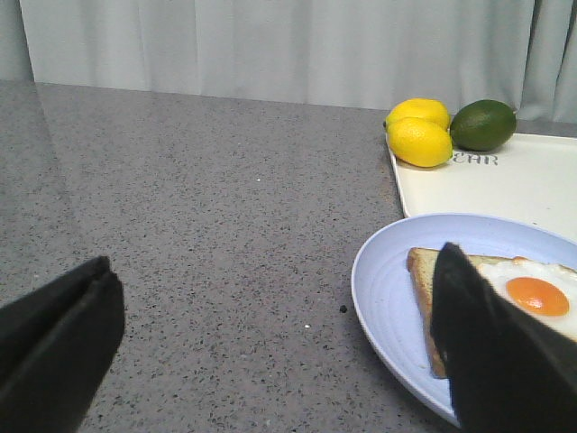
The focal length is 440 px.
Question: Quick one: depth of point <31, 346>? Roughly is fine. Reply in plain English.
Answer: 7 cm or so.

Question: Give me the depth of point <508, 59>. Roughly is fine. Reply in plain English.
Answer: Depth: 67 cm.

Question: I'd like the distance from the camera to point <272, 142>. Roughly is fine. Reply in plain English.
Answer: Point <272, 142> sits about 60 cm away.

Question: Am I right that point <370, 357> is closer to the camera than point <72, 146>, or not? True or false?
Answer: true

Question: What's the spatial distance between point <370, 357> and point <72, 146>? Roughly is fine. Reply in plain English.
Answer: Roughly 45 cm.

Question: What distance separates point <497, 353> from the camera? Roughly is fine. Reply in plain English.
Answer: About 8 cm from the camera.

